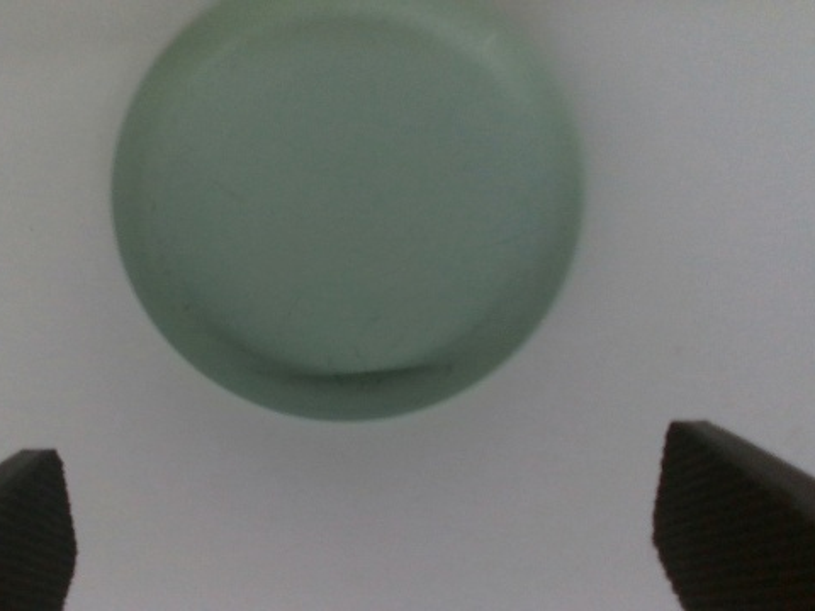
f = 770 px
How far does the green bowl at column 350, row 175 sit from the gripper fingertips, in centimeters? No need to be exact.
22
